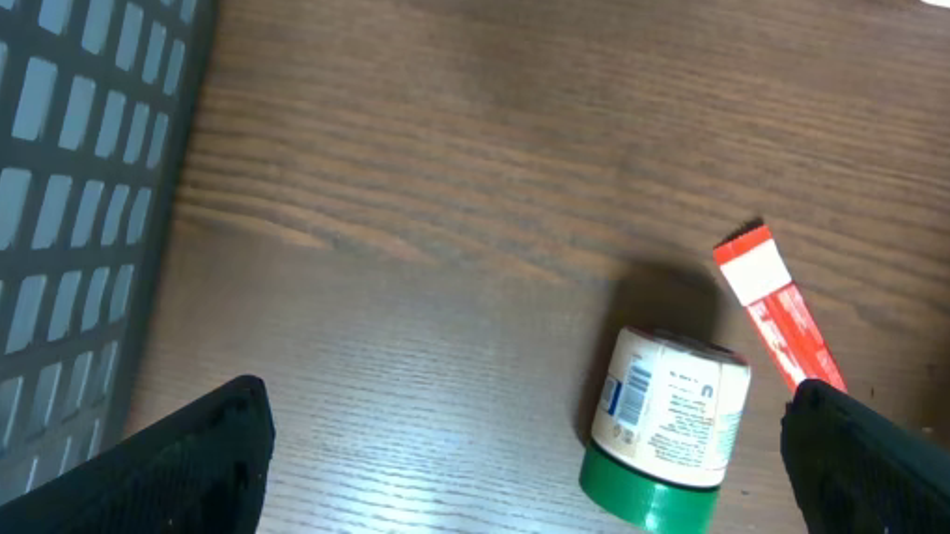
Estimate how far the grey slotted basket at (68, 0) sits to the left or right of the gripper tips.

Left: 153 mm.

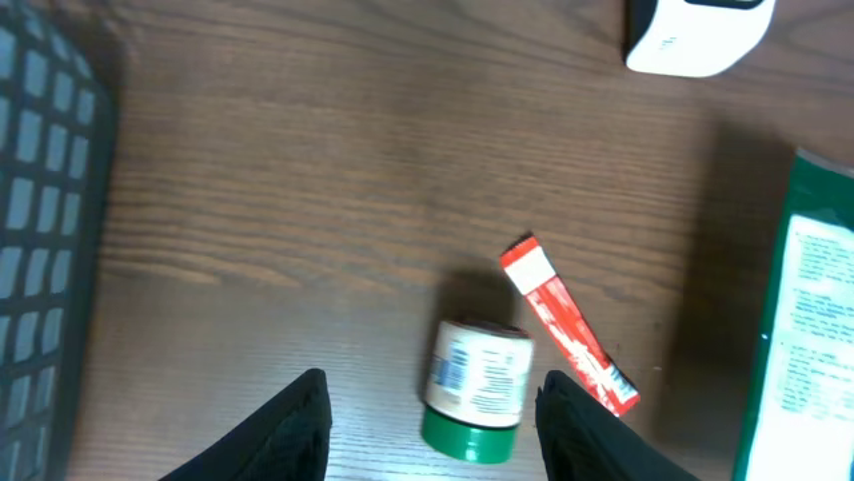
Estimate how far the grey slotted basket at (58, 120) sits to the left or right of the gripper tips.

Left: 216 mm.

